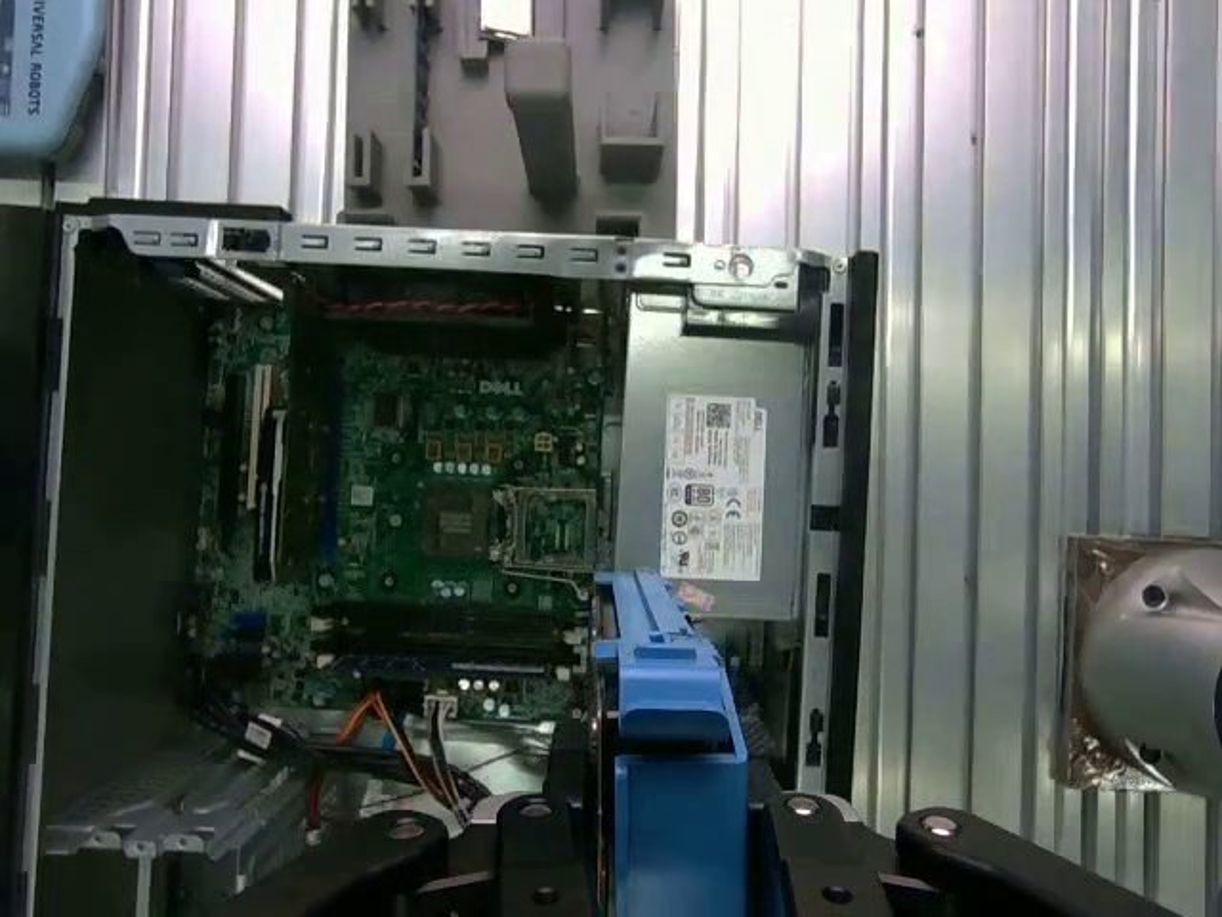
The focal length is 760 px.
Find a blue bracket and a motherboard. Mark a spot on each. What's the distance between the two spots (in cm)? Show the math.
Blue bracket: at (680, 759), depth ≈ 12.1 cm
Motherboard: at (405, 497), depth ≈ 46.0 cm
Difference across the image ≈ 13.6 cm
Depth difference = 46.0 − 12.1 = 33.9 cm
Distance = √(difference across the image² + depth difference²) = √(13.6² + 33.9²) = 36.5 cm
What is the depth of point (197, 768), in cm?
39.5
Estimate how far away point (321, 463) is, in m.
0.434
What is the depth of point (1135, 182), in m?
0.491
